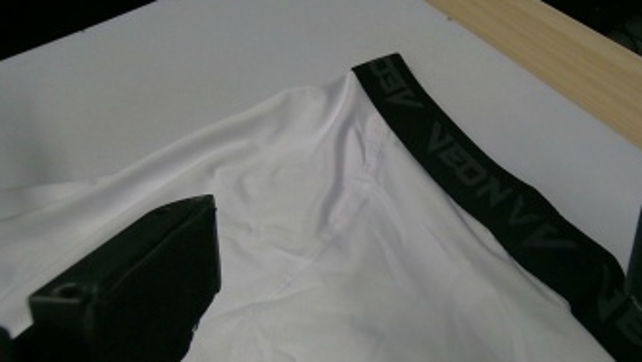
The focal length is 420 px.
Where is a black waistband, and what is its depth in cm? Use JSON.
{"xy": [566, 258], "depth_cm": 20.0}
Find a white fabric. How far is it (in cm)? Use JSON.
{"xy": [379, 310], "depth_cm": 19.8}
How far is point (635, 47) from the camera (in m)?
1.274
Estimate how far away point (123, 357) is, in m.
0.059
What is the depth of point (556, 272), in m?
0.197
